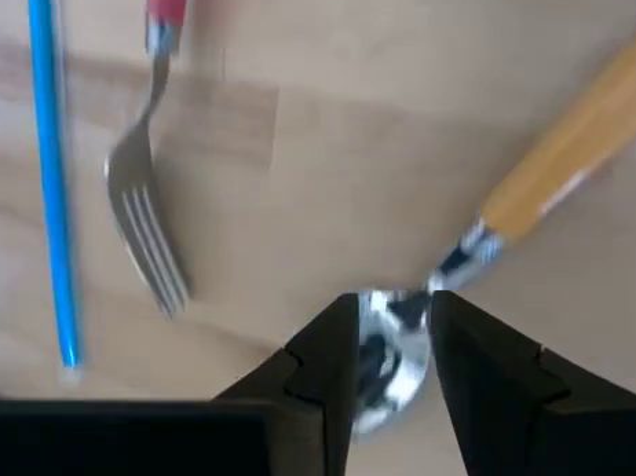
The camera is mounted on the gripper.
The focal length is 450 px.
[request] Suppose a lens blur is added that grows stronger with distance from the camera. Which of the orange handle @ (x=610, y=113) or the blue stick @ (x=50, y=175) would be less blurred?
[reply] The orange handle
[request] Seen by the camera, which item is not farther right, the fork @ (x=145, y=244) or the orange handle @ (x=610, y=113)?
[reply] The fork
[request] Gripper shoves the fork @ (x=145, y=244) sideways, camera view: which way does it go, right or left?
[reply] Left
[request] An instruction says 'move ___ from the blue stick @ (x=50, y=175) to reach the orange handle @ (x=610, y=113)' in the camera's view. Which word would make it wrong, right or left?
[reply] Left
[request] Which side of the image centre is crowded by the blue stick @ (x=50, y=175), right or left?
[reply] Left
